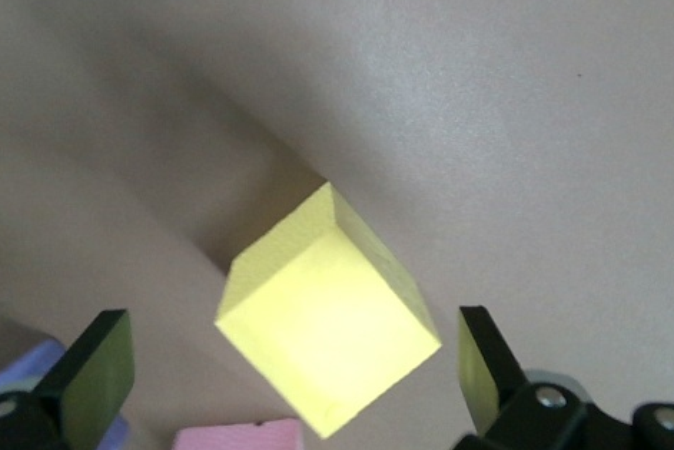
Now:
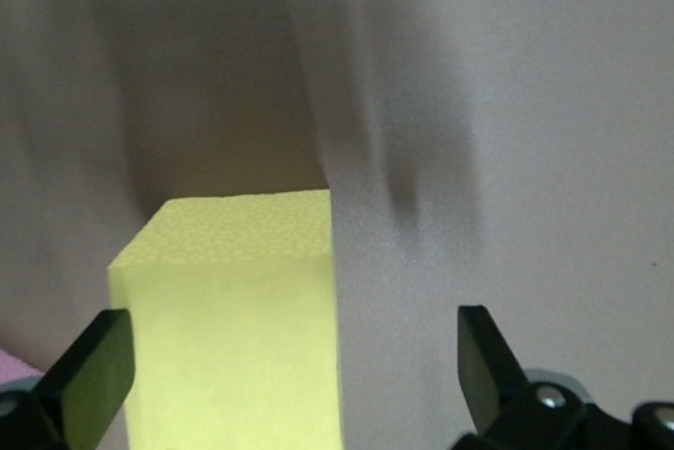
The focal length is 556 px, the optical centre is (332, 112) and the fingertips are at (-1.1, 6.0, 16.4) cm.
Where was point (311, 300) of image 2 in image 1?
[344, 259]
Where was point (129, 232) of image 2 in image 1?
[218, 291]
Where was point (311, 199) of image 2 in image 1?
[318, 197]
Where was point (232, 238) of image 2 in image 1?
[278, 255]
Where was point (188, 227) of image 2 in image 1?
[250, 268]
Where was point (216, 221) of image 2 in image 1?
[266, 252]
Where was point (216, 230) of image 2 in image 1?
[267, 257]
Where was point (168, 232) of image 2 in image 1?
[240, 280]
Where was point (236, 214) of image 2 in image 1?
[276, 239]
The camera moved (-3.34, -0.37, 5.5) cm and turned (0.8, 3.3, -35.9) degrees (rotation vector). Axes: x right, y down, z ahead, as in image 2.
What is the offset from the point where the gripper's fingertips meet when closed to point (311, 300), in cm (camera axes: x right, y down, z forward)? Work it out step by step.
In image 1: (344, 259)
Lens distortion: small
Corrected for the turn = (344, 259) rotated by (-0.8, -3.3, 35.9) degrees = (222, 237)
Shift in x = 222 - 311 = -89 px
Pixels from centre = 222 - 332 = -110 px
Depth = (focal length * move right - pixels from centre * move ahead) / shift = (556 * (-3.34) - (-110) * 5.5) / (-89) = (-1857.04 - (-605)) / (-89) = -1252.04 / (-89) = 14.1 cm
Right of the camera = (x - centre x) * depth / focal length = (311 - 332) * 14.1 / 556 = -0.5 cm
Down from the camera = (y - centre y) * depth / focal length = (300 - 112) * 14.1 / 556 = 4.8 cm
Offset = (right, down, depth) - fingertips = (-0.5, 4.8, 14.1) - (-1.1, 6.0, 16.4) = (0.6, -1.2, -2.3) cm
Between the fingers? maybe
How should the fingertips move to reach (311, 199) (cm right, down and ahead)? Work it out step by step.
In image 1: (318, 197)
Lens distortion: small
Corrected for the turn = (318, 197) rotated by (-0.8, -3.3, 35.9) degrees = (238, 171)
Shift in x = 238 - 311 = -73 px
Pixels from centre = 238 - 332 = -94 px
Depth = (focal length * move right - pixels from centre * move ahead) / shift = (556 * (-3.34) - (-94) * 5.5) / (-73) = (-1857.04 - (-517)) / (-73) = -1340.04 / (-73) = 18.4 cm
Right of the camera = (x - centre x) * depth / focal length = (311 - 332) * 18.4 / 556 = -0.7 cm
Down from the camera = (y - centre y) * depth / focal length = (199 - 112) * 18.4 / 556 = 2.9 cm
Offset = (right, down, depth) - fingertips = (-0.7, 2.9, 18.4) - (-1.1, 6.0, 16.4) = (0.4, -3.1, 2.0) cm
Between the fingers? no
